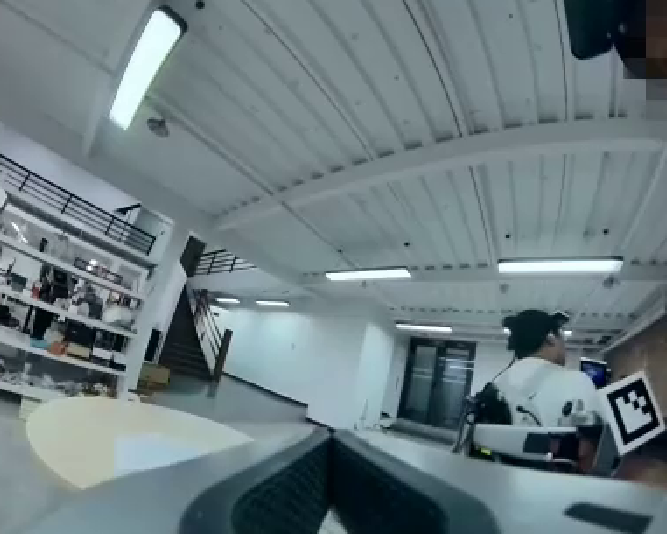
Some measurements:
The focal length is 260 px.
In this image, the depth of the surface at (552, 443) is roughly 0.17m.
The z-distance from the camera to the surface at (247, 88) is 1.73m.
Comparing how far the surface at (482, 105) and the surface at (356, 305) are from the camera, the nearer is the surface at (482, 105).
